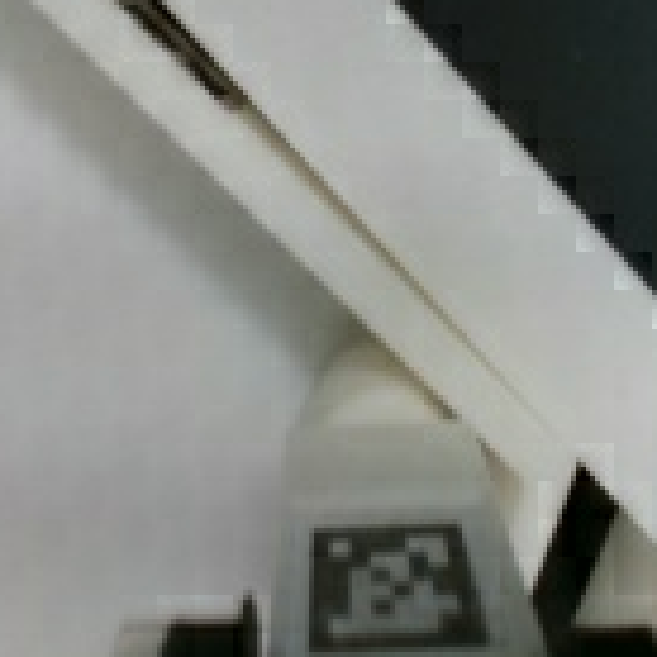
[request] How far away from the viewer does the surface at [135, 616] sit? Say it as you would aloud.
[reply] one hundred sixty-five millimetres
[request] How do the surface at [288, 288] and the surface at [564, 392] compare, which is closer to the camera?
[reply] the surface at [564, 392]
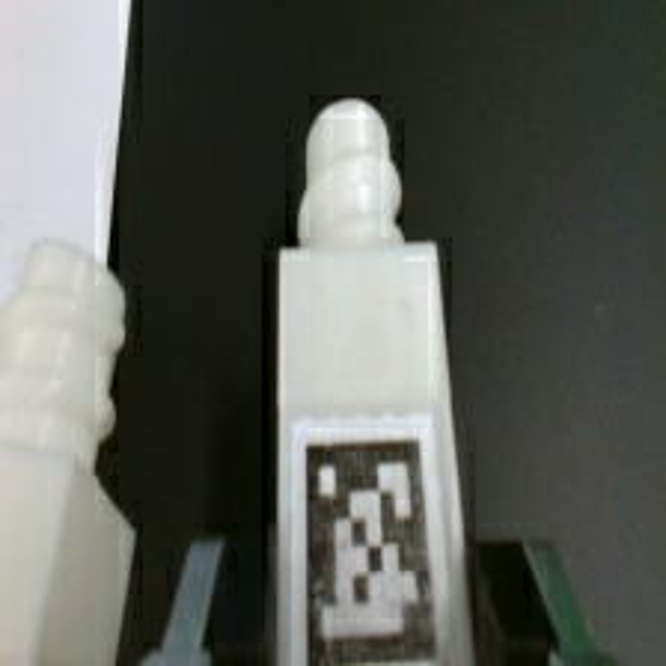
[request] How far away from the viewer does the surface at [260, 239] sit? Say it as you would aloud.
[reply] one hundred twenty-five millimetres
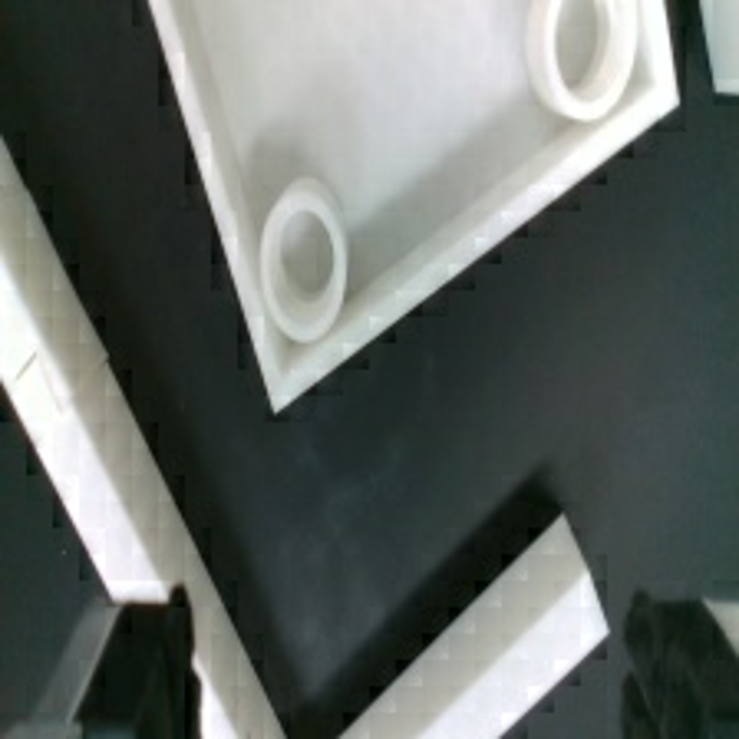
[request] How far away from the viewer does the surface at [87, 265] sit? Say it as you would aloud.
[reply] two hundred twenty-five millimetres
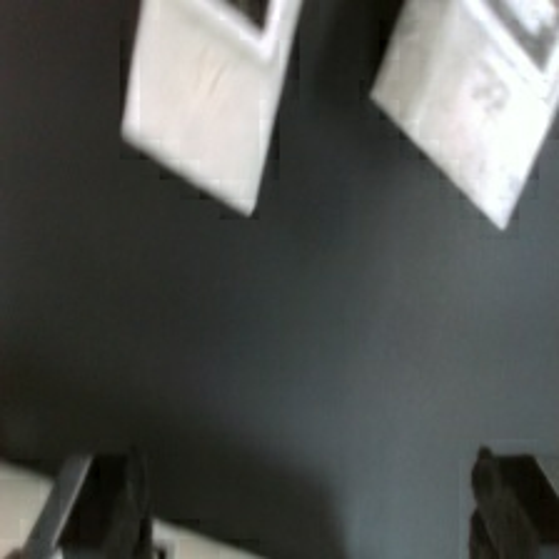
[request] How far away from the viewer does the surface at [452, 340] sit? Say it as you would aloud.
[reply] one hundred thirty-seven millimetres
